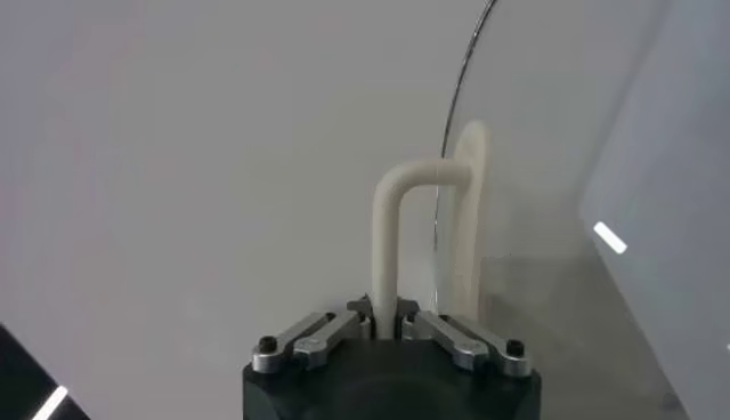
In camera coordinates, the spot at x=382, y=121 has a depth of 0.578 m.
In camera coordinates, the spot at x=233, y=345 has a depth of 0.922 m.
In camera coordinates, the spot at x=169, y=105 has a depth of 0.597 m.
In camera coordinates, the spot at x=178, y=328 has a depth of 0.908 m.
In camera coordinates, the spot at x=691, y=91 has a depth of 0.405 m.
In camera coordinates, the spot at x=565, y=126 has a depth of 0.536 m.
